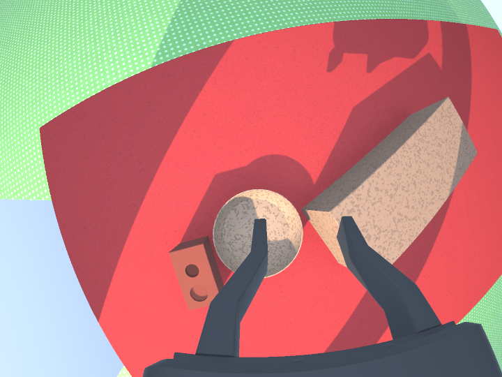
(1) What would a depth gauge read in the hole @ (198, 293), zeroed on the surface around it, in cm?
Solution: About 0.3 cm
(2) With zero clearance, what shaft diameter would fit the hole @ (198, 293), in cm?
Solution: About 1.8 cm
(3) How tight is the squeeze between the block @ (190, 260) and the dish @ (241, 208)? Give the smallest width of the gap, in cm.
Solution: About 0.7 cm
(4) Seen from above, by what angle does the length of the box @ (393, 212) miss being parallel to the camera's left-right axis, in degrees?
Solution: About 37°
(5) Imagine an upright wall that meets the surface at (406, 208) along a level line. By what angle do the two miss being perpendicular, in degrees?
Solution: About 0°
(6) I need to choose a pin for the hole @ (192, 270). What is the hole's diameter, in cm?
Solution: About 1.4 cm
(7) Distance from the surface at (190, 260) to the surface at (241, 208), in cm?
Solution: About 8.7 cm
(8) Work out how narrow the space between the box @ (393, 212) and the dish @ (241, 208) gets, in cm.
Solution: About 1.2 cm
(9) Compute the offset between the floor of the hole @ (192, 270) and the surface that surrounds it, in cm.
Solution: About 0.7 cm
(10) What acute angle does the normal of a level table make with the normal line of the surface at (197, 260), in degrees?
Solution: About 0°
